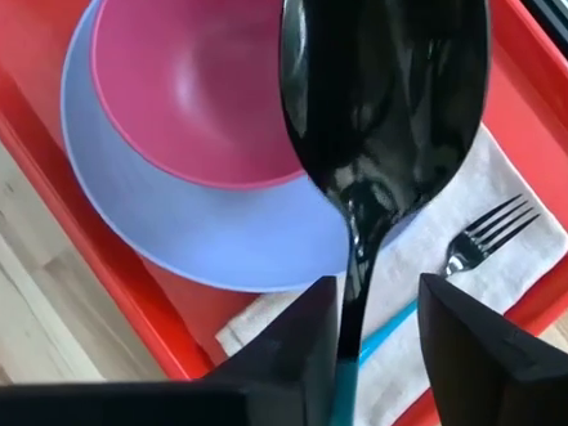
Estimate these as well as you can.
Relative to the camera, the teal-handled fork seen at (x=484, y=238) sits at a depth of 11.2 inches.
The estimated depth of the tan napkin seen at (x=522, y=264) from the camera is 11.1 inches.
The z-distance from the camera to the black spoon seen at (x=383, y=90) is 3.4 inches.
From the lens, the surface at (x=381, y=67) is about 3.4 inches away.
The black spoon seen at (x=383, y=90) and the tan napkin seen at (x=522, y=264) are 10.0 inches apart.
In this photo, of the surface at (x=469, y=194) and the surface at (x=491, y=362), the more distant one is the surface at (x=469, y=194).
